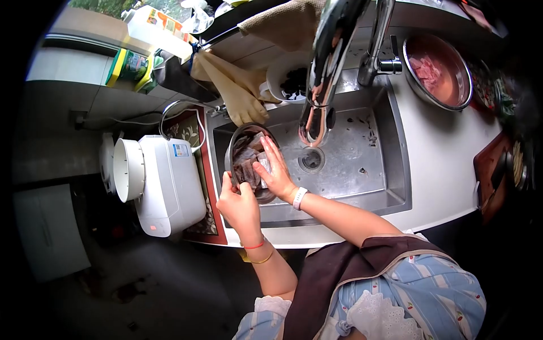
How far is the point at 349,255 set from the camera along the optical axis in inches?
12.36

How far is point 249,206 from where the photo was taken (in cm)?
30.3

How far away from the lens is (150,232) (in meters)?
0.48

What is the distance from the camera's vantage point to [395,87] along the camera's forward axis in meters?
0.40

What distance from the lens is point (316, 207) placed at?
1.155ft

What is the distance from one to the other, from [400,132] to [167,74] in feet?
2.26

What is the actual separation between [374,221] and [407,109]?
35.9 cm

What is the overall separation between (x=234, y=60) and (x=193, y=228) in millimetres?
676

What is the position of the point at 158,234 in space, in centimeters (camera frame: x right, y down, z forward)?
(-40.2, 22.1, 45.6)

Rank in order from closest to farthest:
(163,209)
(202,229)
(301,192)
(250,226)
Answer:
(250,226) → (301,192) → (163,209) → (202,229)

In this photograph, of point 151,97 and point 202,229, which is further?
point 202,229

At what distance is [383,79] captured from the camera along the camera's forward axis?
1.536ft

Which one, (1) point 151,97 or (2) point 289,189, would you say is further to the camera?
(1) point 151,97

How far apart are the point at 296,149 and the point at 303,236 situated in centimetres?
36.2

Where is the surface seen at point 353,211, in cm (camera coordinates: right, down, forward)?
(14.5, 8.2, 30.9)

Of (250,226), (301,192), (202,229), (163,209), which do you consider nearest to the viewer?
(250,226)

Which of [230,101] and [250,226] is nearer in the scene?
[250,226]

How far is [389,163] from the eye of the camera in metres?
0.58

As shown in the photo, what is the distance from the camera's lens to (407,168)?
405 mm

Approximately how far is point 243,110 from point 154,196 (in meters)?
0.39

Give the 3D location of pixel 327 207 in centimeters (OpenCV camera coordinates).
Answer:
(10.0, 7.9, 33.5)

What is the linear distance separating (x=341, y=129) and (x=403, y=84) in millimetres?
322

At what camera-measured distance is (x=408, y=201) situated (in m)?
0.41
